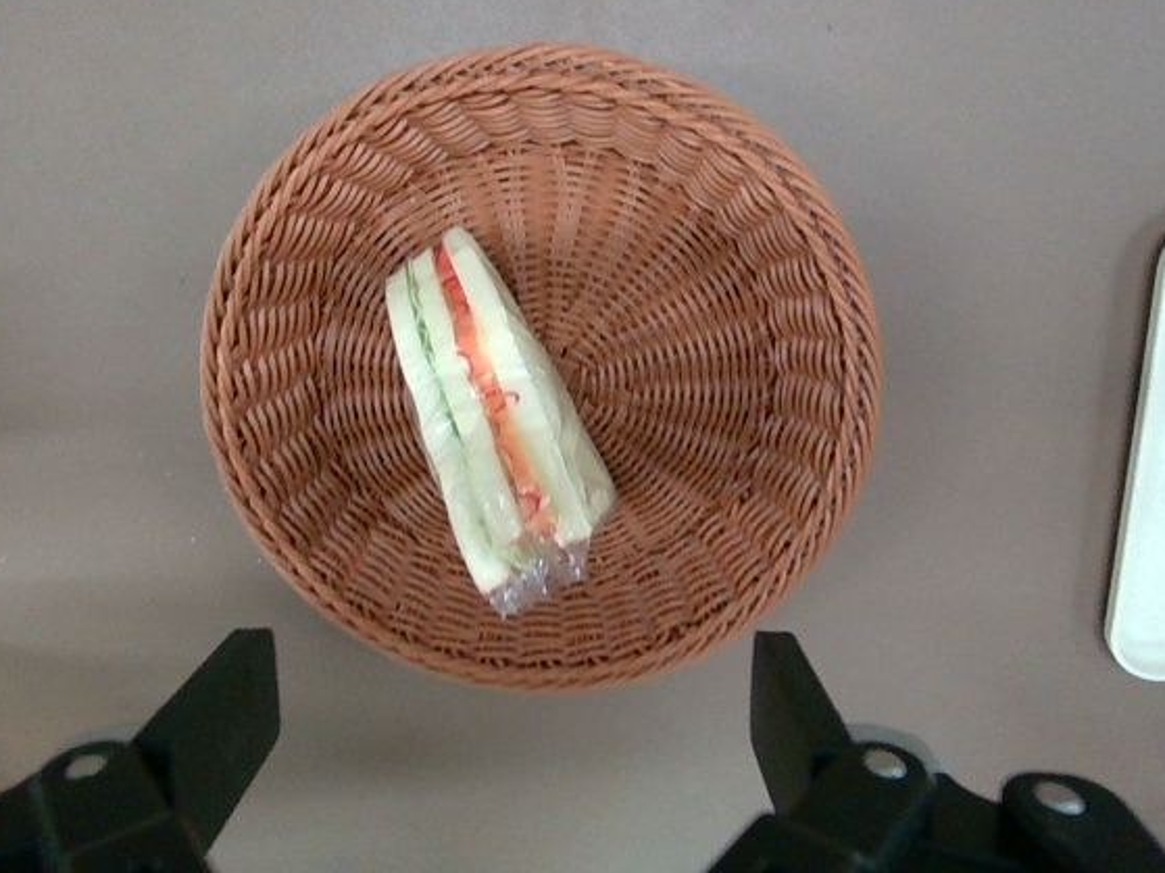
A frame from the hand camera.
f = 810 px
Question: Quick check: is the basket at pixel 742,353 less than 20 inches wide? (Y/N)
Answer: Y

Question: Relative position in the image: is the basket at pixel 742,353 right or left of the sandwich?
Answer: right

